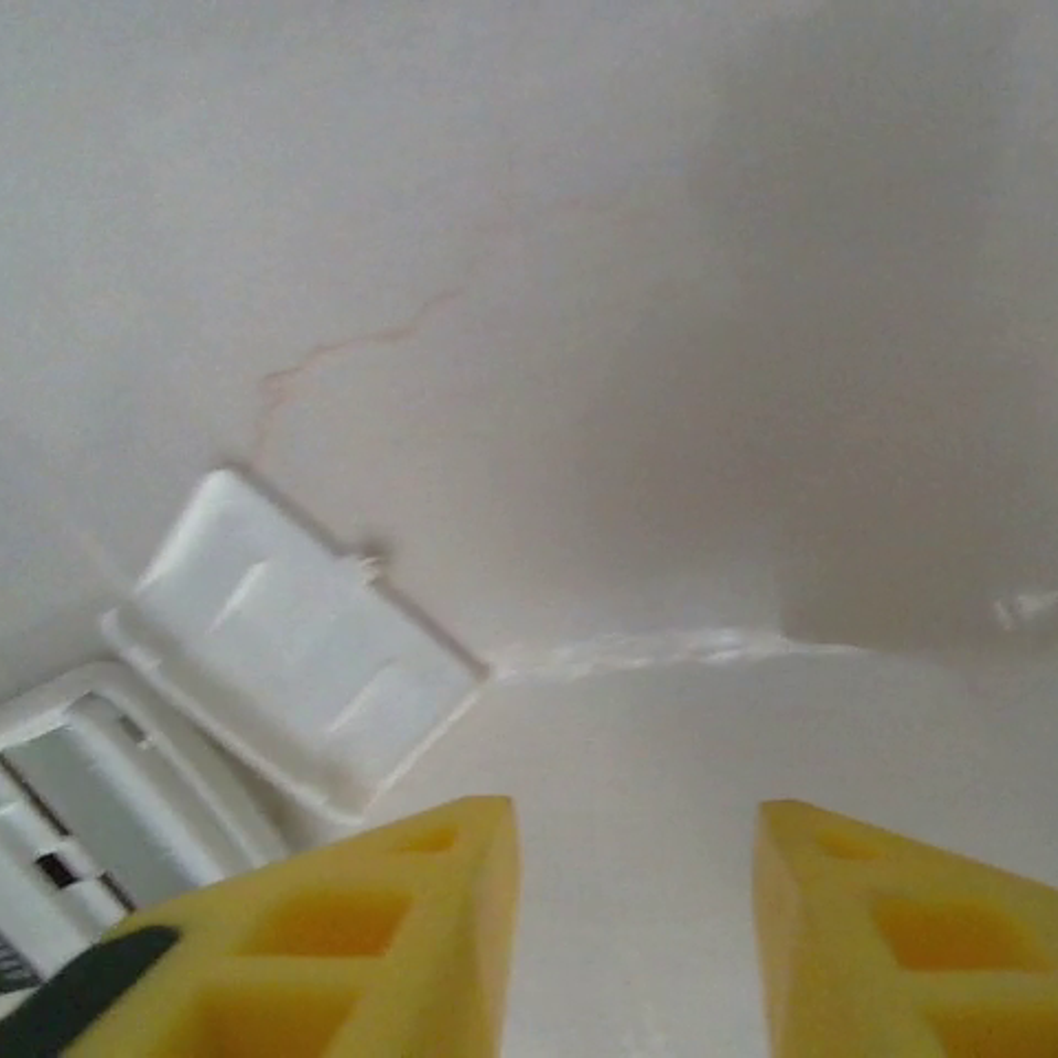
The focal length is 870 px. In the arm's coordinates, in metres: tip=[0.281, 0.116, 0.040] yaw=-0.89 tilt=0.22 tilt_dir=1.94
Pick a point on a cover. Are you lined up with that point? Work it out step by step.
Cover: at (289, 651)
Spot straight below the gripper: (677, 704)
Error right in the picture ≈ -0.059 m
Error up in the picture ≈ 0.000 m
Picture right, in the arm's axes = (cos(yaw), sin(yaw)) = (cos(-0.89), sin(-0.89)) = (0.629, -0.777)
Picture up, in the arm's axes = (-sin(yaw), cos(yaw)) = (0.777, 0.629)
Move = error right * picture right + error up * picture up = -0.059 * (0.629, -0.777) + 0.000 * (0.777, 0.629) = (-0.037, 0.046) m
Goal = tip + move = (0.281, 0.116) + (-0.037, 0.046) = (0.244, 0.162) m
Distance to move = sqrt((-0.037)^2 + 0.046^2) = 0.059 m
Lined up (within 0.02 m)? 0.059 >= 0.02, so no
